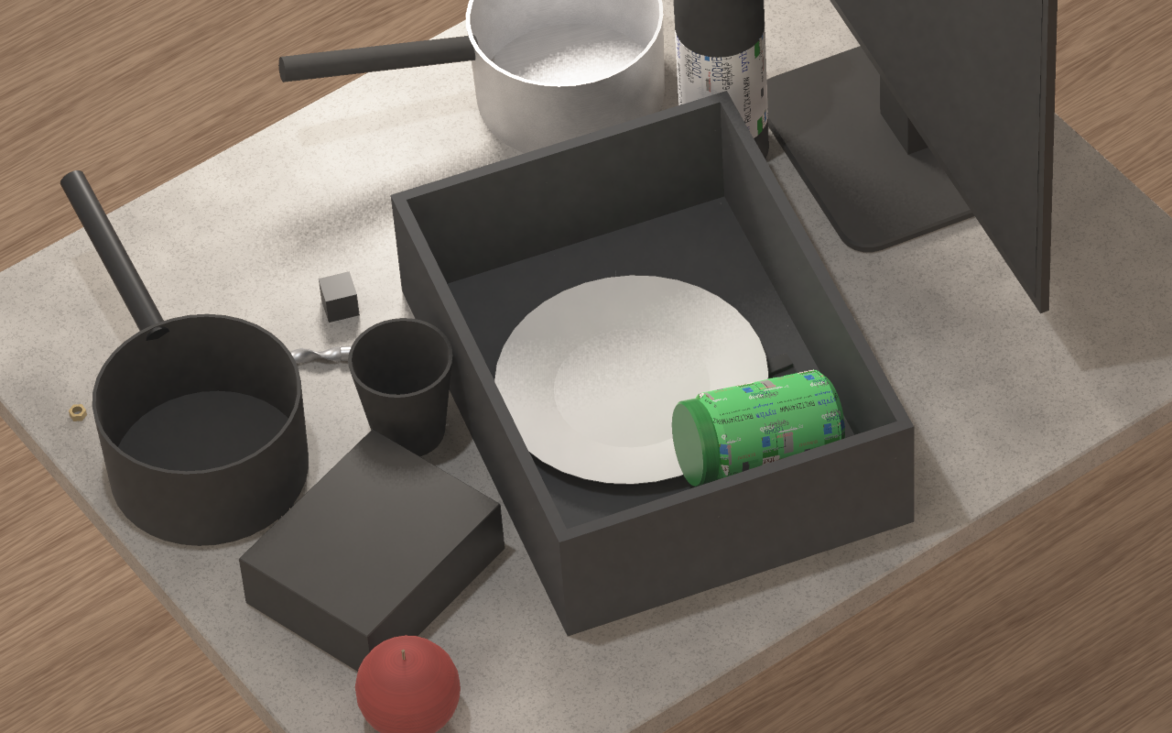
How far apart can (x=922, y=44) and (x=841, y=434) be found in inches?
13.38

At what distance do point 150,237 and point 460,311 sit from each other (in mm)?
364

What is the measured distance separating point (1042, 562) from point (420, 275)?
974 millimetres

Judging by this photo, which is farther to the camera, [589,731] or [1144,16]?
[1144,16]

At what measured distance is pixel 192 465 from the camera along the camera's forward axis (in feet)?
13.708

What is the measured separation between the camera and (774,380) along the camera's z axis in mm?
4104

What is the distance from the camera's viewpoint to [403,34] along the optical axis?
5.435 metres

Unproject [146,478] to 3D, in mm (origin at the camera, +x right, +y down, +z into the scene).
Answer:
(-353, 90, 4074)

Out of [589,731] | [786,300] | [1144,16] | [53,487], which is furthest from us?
[1144,16]

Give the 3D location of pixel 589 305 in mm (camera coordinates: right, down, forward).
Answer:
(3, -51, 4256)

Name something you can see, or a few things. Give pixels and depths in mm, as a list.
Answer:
- cube (339, 297): 4260 mm
- monitor (931, 125): 4235 mm

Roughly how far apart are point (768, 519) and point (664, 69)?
1.874 ft

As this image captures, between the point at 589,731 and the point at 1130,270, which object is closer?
the point at 589,731

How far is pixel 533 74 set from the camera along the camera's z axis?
445.0 cm

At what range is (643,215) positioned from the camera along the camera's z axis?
14.189 feet

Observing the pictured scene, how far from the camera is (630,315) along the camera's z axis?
4.252 m

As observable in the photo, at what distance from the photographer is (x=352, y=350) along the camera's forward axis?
4134mm

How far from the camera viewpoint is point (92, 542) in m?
4.999
